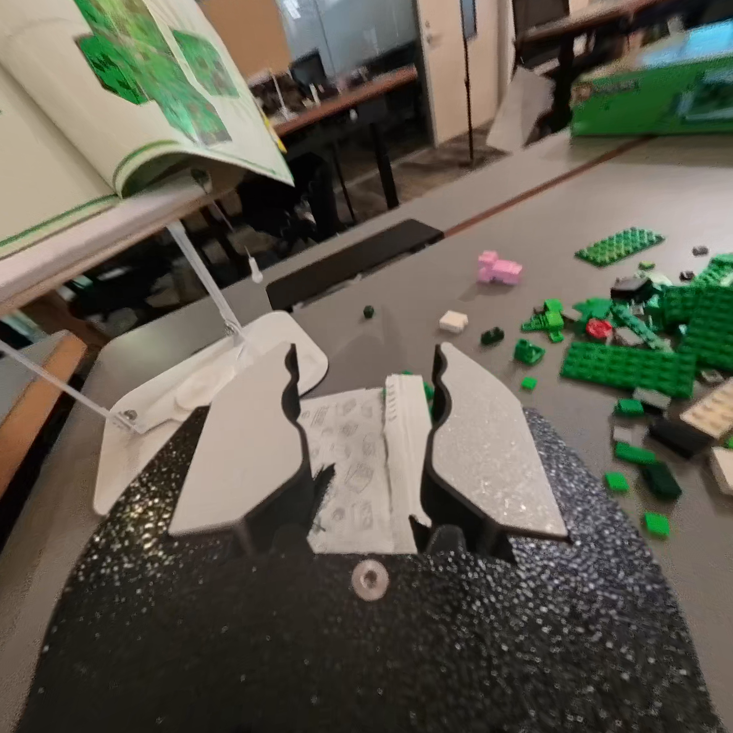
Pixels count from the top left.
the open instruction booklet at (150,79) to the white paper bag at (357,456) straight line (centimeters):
26.5
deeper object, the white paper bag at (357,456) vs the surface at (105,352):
surface at (105,352)
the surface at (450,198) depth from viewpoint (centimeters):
50.0
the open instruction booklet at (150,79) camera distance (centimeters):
18.5
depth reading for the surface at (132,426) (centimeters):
28.8
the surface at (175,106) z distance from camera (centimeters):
19.1
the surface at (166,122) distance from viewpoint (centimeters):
18.2
